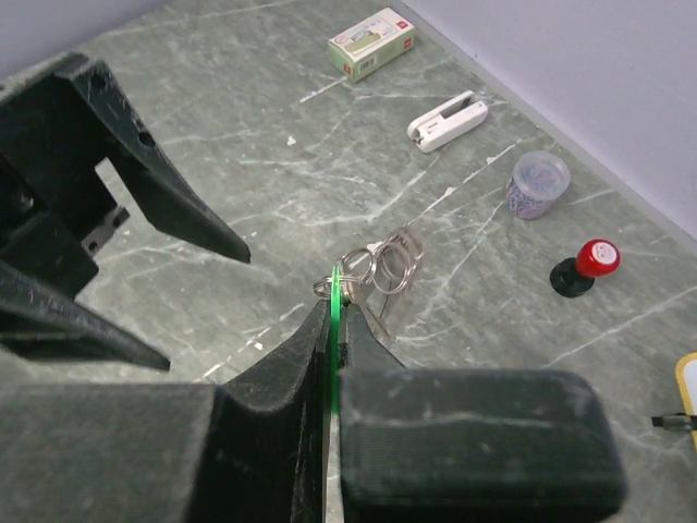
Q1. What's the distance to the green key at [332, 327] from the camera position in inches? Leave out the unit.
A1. 4.7

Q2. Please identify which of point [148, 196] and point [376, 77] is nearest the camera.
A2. point [148, 196]

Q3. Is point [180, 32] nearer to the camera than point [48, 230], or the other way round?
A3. point [48, 230]

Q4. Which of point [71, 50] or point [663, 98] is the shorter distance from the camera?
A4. point [663, 98]

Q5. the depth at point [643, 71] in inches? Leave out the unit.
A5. 17.7

